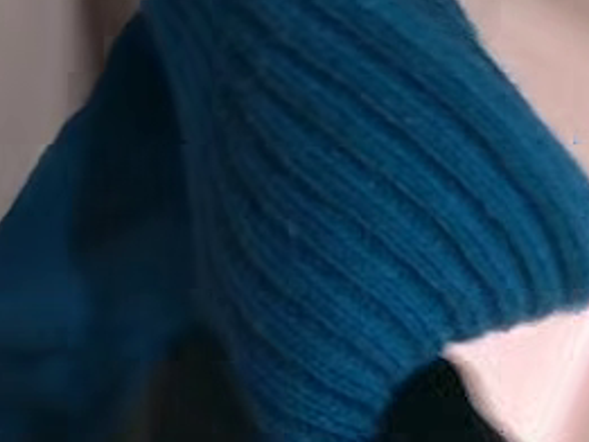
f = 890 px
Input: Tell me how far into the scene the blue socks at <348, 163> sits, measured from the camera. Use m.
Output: It's 0.07m away.
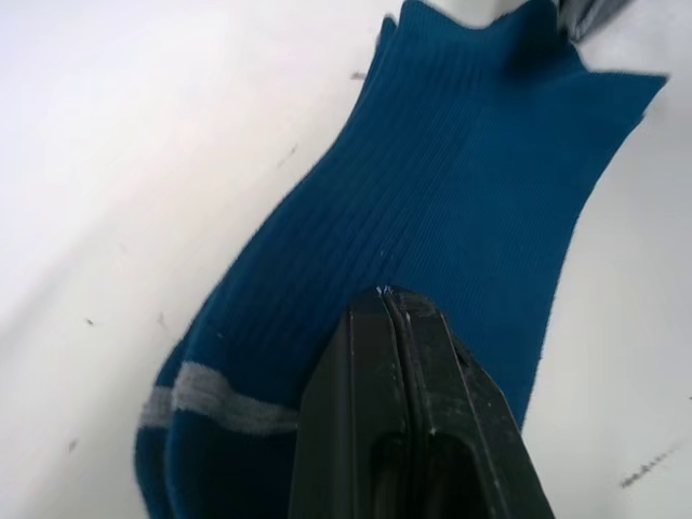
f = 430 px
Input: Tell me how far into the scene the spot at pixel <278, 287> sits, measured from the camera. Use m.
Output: It's 0.09m away.
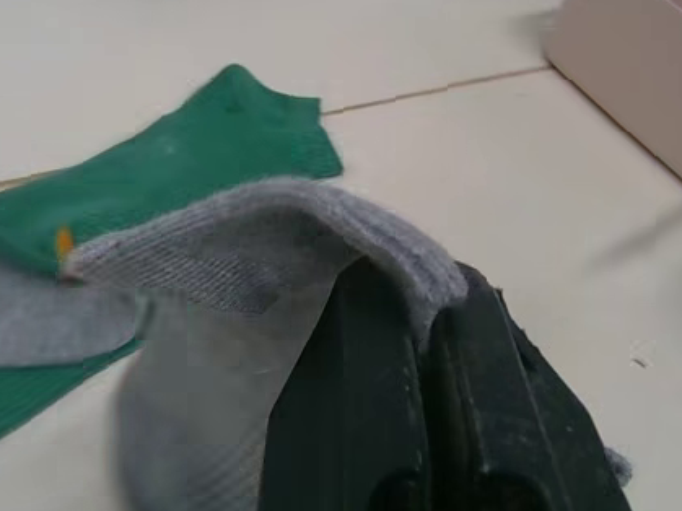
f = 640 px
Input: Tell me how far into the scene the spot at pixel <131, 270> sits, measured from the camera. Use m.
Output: It's 0.09m away.
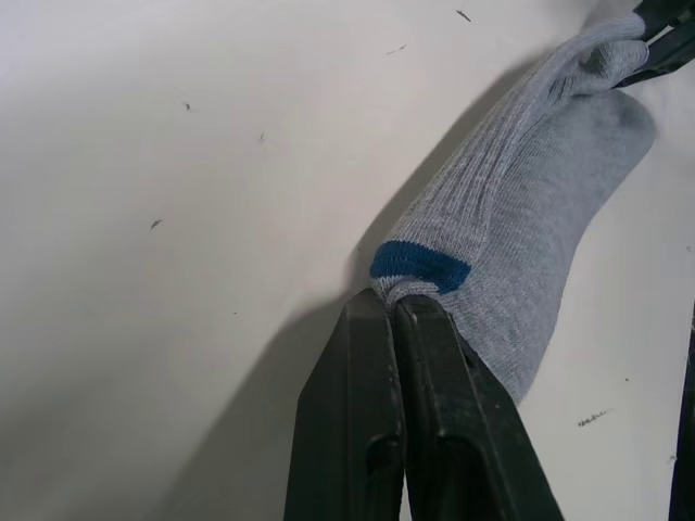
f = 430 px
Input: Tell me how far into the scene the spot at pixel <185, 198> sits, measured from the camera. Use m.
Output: It's 0.10m away.
